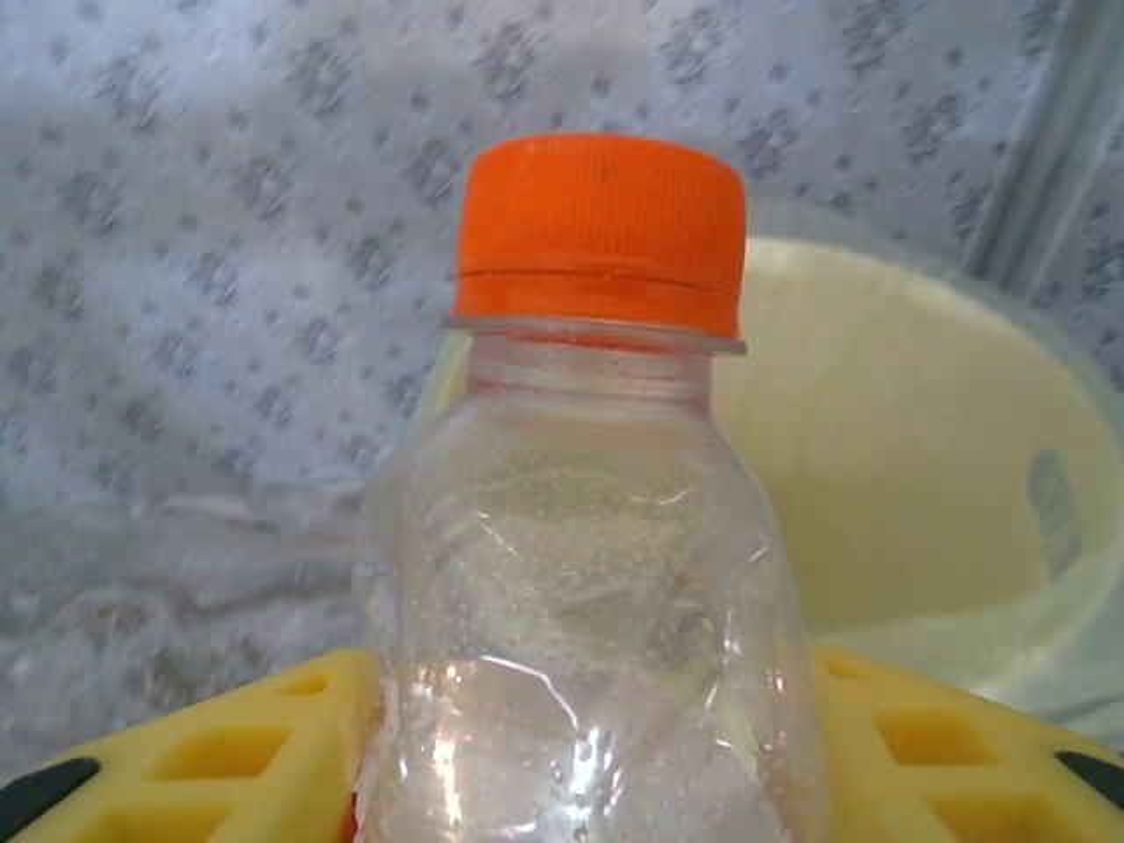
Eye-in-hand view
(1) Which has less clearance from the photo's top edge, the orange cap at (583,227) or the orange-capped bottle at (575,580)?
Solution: the orange cap
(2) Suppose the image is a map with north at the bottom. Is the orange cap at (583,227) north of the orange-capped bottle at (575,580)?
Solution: no
